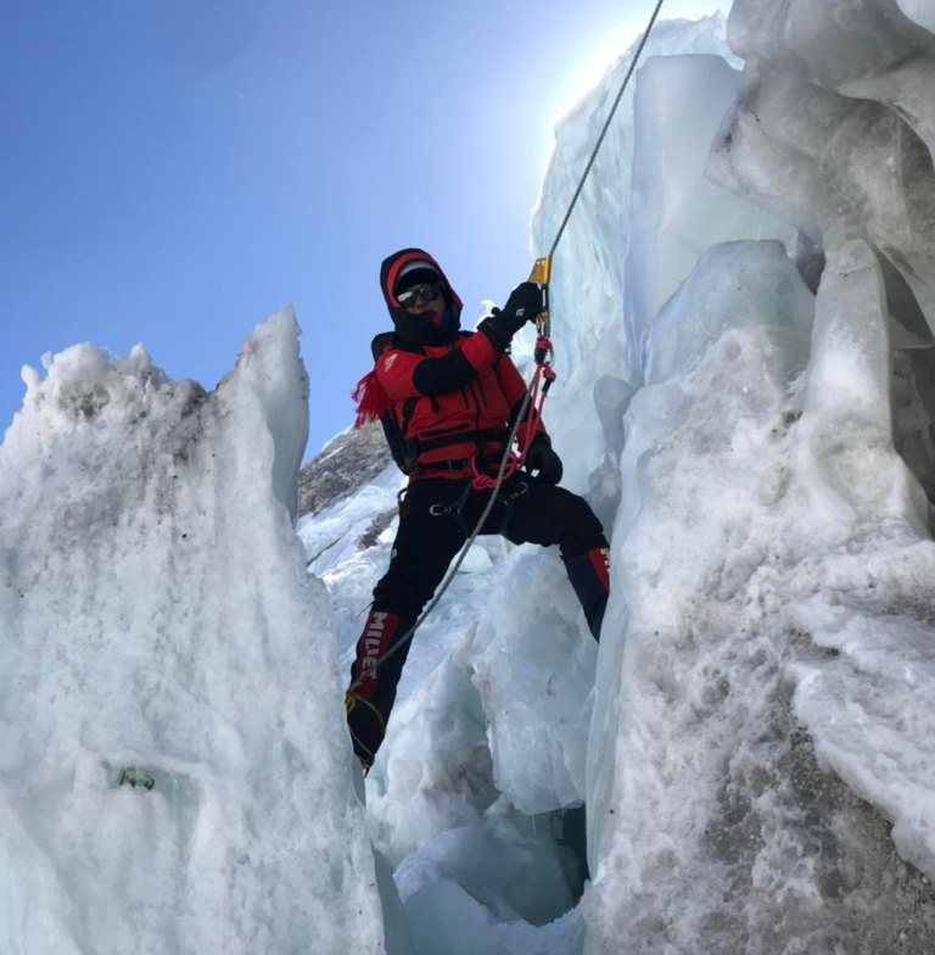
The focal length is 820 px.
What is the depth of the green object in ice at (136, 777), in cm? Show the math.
Edge pixels: (117, 775), (155, 782)
Actual span: about 8.6 cm
Span in the image = sqrt((155 - 117)^2 + (782 - 775)^2) = 39 px
Depth = focal length * actual span / span in the image = 820 * 8.6 / 39 = 180.8 cm
